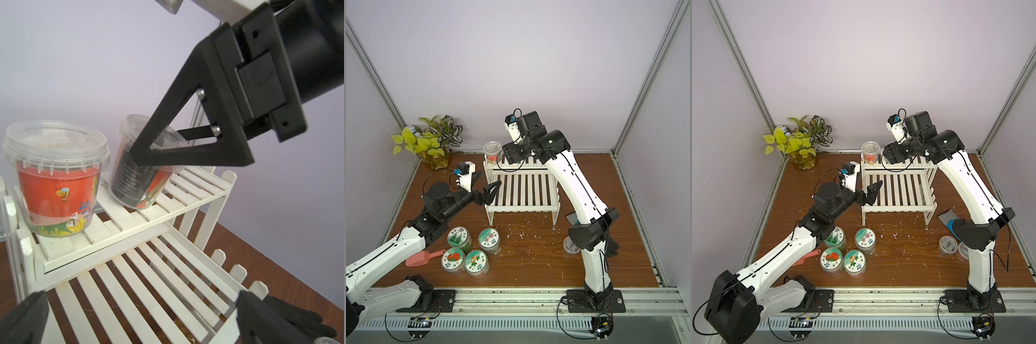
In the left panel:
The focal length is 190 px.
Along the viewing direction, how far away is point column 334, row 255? Roughly 60 centimeters.
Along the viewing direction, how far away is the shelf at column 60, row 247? Roughly 12 centimeters.
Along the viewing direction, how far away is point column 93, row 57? Roughly 44 centimeters.
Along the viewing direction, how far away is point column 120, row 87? Roughly 52 centimeters.
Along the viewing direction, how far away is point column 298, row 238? Roughly 65 centimeters.
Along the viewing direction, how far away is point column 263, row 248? Roughly 71 centimeters.
